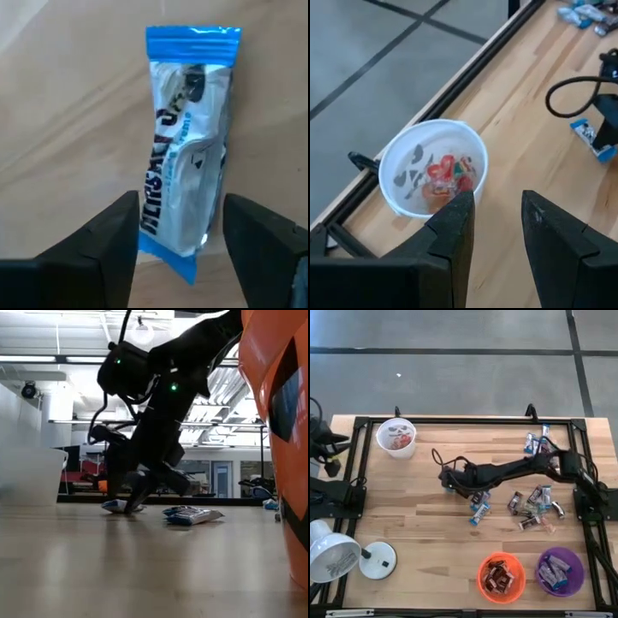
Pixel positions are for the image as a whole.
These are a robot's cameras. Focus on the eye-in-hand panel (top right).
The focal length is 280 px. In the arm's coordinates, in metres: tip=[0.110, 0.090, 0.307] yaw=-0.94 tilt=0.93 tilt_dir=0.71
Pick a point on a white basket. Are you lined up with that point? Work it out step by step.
White basket: pixel (435, 167)
Spot straight below the gripper: (510, 297)
Gap right in the picture ≈ -0.106 m
Gap up in the picture ≈ 0.182 m
Picture right, in the arm's axes = (cos(yaw), sin(yaw)) = (cos(-0.94), sin(-0.94)) = (0.590, -0.808)
Picture up, in the arm's axes = (-sin(yaw), cos(yaw)) = (0.808, 0.590)
Move = gap right × picture right + gap up × picture up = -0.106 × (0.590, -0.808) + 0.182 × (0.808, 0.590) = (0.085, 0.193) m
Target = tip + move = (0.110, 0.090) + (0.085, 0.193) = (0.195, 0.283) m
Length of the move = √(0.085² + 0.193²) = 0.211 m
Lined up (within 0.02 m)? 0.211 ≥ 0.02, so no
